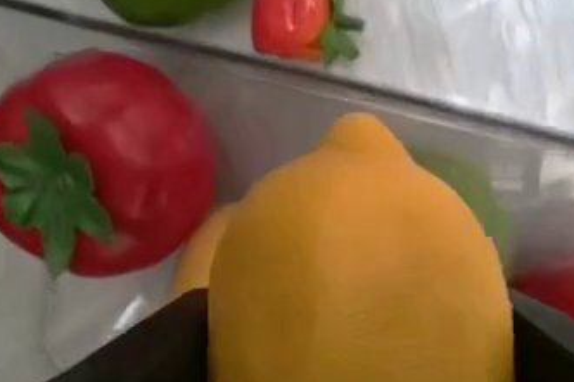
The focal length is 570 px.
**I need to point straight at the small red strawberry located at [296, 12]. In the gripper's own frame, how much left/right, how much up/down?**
left by 1.2cm and up by 5.5cm

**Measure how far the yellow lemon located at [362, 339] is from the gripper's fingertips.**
2.9cm

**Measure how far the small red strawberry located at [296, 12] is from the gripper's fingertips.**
9.7cm

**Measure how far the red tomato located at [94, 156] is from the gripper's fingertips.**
8.2cm

